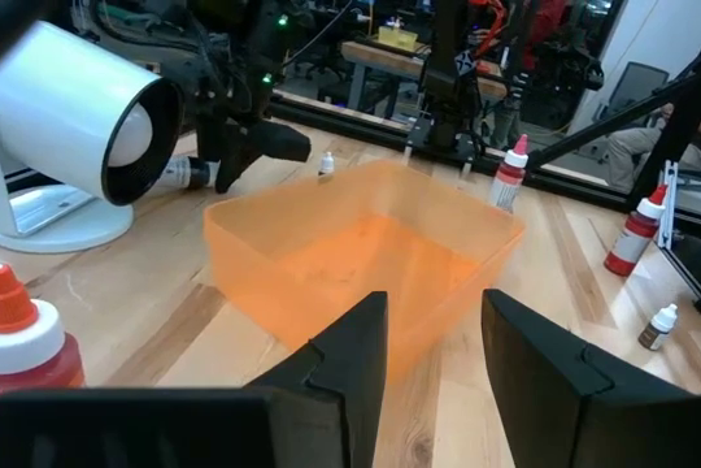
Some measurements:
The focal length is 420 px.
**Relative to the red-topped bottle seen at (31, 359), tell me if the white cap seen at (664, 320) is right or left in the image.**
right

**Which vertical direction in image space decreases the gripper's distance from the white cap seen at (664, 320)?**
down

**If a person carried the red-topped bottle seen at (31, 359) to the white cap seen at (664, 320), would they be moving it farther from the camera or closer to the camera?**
farther

